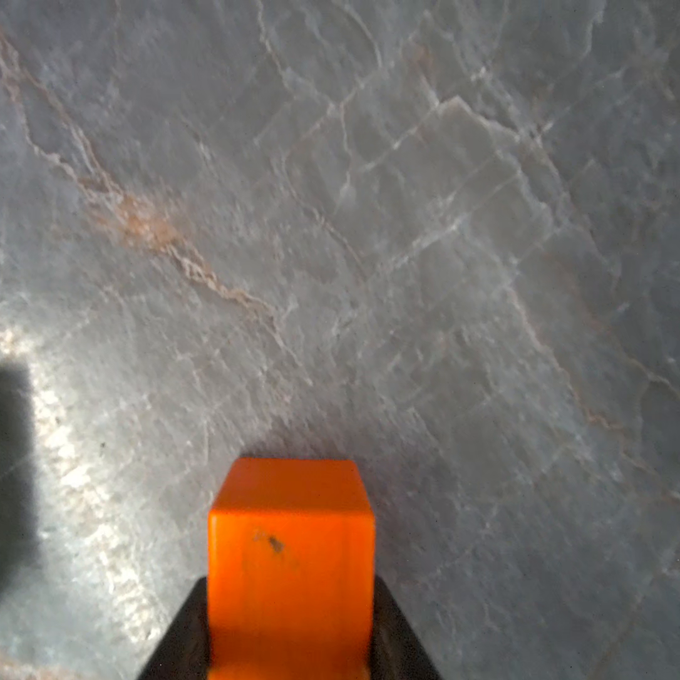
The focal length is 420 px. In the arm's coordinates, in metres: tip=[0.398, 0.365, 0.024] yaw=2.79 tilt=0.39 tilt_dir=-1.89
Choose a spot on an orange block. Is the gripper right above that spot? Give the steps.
Orange block: at (287, 540)
Going straight down, the gripper lands at: (284, 607)
Offset right in the image ≈ 0.001 m
Offset up in the image ≈ 0.024 m
Image right, in the arm's axes = (cos(yaw), sin(yaw)) = (cos(2.79), sin(2.79)) = (-0.939, 0.344)
Image up, in the arm's axes = (-sin(yaw), cos(yaw)) = (-0.344, -0.939)
Move = offset right × image right + offset up × image up = 0.001 × (-0.939, 0.344) + 0.024 × (-0.344, -0.939) = (-0.009, -0.022) m
New position = tip + move = (0.398, 0.365) + (-0.009, -0.022) = (0.389, 0.343) m
Length of the move = √((-0.009)² + (-0.022)²) = 0.024 m
Lined up (within 0.02 m)? 0.024 ≥ 0.02, so no
